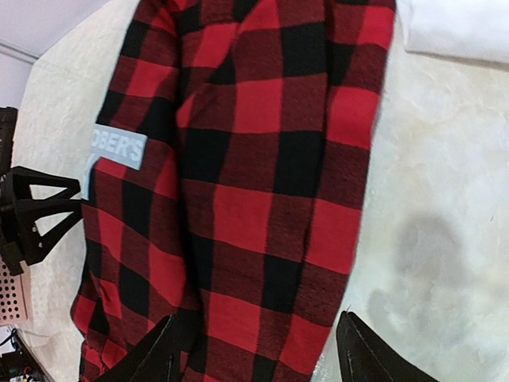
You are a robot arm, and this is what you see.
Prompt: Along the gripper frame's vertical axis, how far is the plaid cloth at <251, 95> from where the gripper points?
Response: Up: 7 centimetres.

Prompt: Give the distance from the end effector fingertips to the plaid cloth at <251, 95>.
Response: 15 centimetres.

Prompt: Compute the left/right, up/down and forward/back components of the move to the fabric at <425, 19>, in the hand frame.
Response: Right: 11 centimetres, up: 13 centimetres, forward: 10 centimetres.

